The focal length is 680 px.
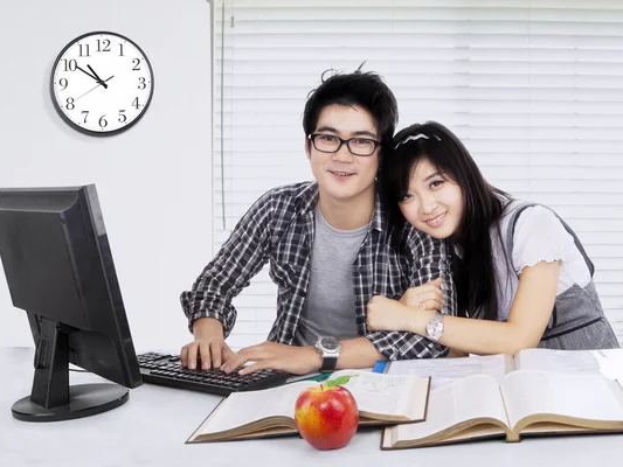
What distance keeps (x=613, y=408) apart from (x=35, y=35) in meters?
2.57

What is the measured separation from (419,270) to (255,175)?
4.42 ft

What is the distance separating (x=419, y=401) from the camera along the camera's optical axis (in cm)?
99

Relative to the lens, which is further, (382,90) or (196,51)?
(196,51)

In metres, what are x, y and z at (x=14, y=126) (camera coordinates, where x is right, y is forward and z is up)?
(-1.18, 2.76, 0.43)

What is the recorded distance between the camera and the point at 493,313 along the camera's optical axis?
1.67m

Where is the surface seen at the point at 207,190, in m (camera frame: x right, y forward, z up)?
(-0.42, 2.76, 0.17)

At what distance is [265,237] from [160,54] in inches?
47.2

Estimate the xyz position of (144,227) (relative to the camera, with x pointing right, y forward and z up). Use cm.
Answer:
(-67, 277, 3)

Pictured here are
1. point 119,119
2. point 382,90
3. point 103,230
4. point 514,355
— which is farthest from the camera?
point 119,119

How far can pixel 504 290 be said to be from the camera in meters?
1.67

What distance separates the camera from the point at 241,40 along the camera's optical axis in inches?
111

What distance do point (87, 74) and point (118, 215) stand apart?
0.57 metres

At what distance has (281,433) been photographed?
0.92 m

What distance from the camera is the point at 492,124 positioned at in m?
2.81

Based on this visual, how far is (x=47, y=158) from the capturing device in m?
2.76

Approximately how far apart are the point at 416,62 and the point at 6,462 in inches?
91.8

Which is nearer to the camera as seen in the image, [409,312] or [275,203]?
[409,312]

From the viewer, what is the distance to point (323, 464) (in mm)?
829

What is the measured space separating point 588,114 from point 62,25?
2.17m

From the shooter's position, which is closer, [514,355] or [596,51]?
[514,355]

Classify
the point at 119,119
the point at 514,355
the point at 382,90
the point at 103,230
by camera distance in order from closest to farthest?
the point at 103,230 → the point at 514,355 → the point at 382,90 → the point at 119,119

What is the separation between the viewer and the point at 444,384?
3.68ft
